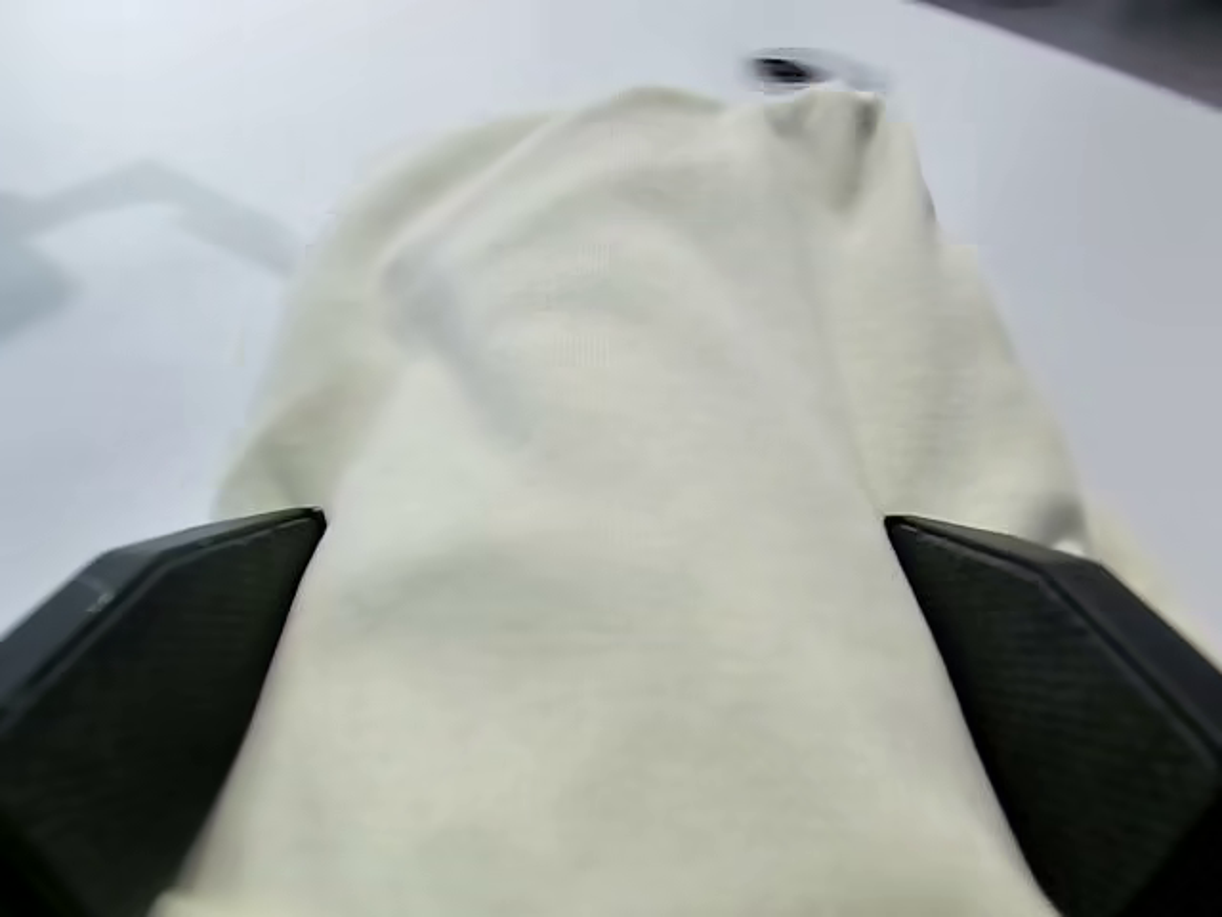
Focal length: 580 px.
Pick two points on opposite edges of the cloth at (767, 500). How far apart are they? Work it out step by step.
True span ≈ 15.8 cm
Edges: (220, 500), (1077, 500)
Span in the image = 1077 - 220 = 857 px
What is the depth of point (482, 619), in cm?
7.3
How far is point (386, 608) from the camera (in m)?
0.076
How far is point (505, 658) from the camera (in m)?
0.070
